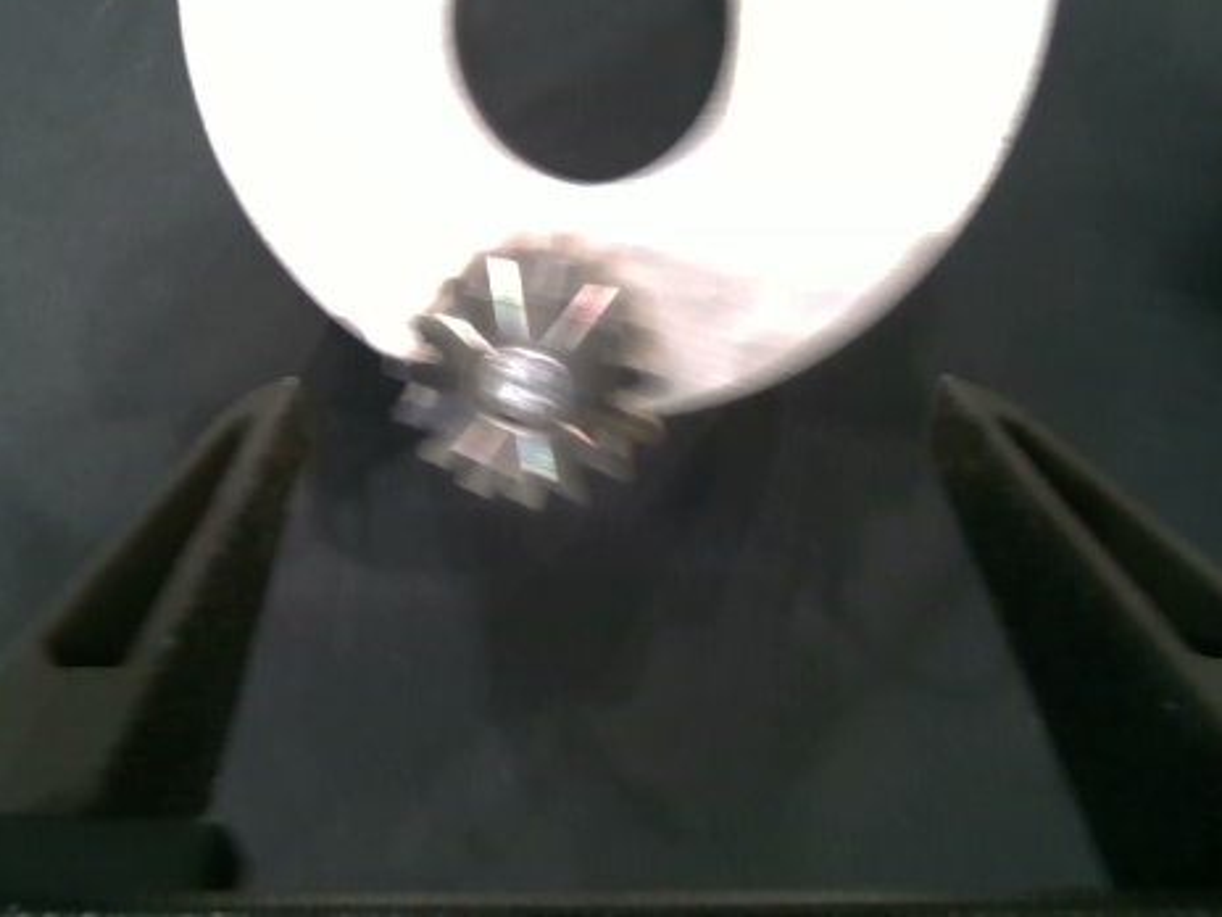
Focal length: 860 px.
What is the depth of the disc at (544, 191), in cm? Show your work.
Physical span ~ 13.0 cm
Edges: (233, 191), (986, 191)
Span in pixels = 986 - 233 = 753 px
Distance from the camera = focal length * physical span / span in pixels = 860 * 13.0 / 753 = 14.8 cm
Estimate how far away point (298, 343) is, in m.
0.17
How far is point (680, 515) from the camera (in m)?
0.18
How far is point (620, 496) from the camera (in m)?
0.18
